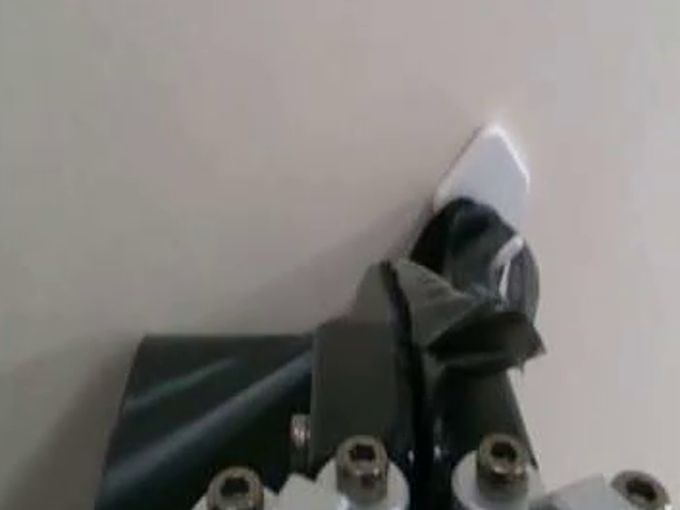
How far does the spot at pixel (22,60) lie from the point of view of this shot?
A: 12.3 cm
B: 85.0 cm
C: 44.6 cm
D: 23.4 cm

D: 23.4 cm

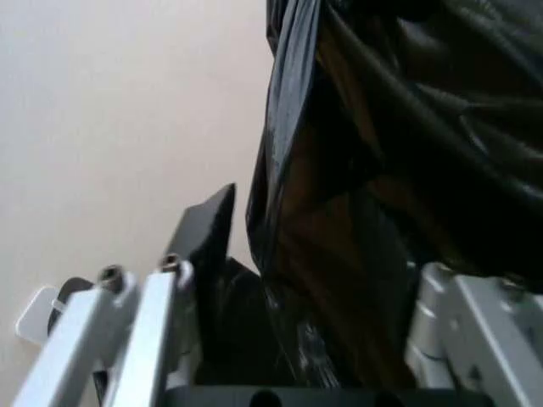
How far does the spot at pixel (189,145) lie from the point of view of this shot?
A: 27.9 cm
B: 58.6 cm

B: 58.6 cm

